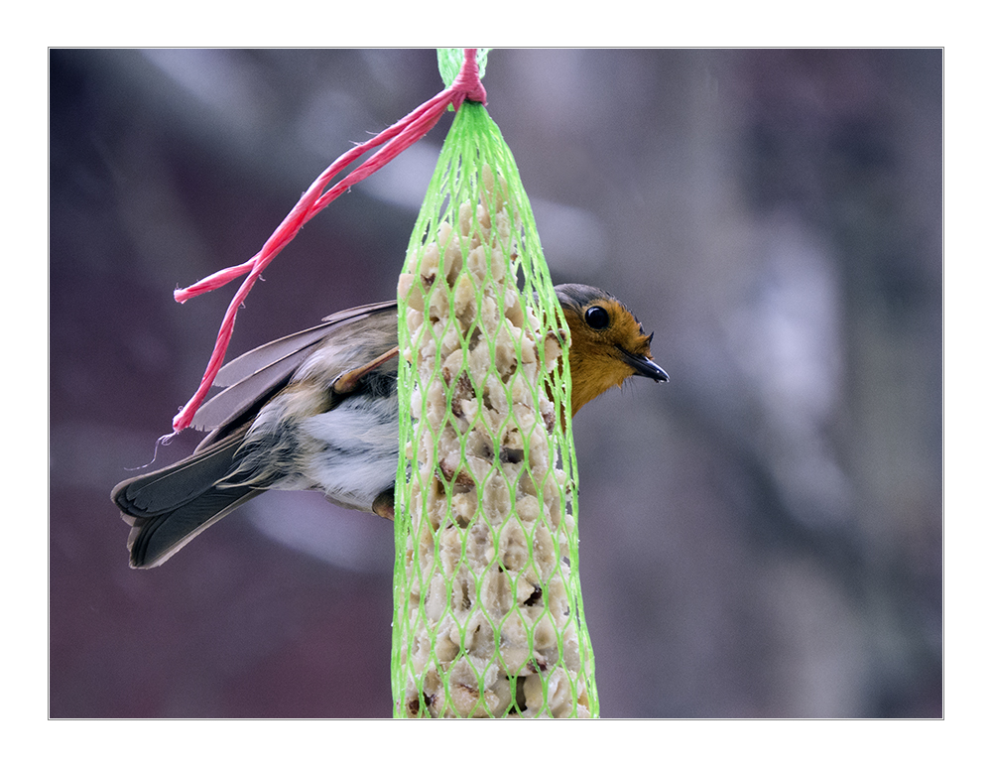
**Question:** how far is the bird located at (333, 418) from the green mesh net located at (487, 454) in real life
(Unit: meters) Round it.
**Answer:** 0.06 m.

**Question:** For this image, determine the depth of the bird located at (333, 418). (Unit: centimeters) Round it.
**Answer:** 32 cm.

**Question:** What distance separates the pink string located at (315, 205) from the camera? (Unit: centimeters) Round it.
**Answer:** 28 cm.

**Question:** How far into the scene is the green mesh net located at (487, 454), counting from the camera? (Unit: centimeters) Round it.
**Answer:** 28 cm.

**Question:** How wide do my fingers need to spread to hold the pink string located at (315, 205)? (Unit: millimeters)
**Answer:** 5 mm.

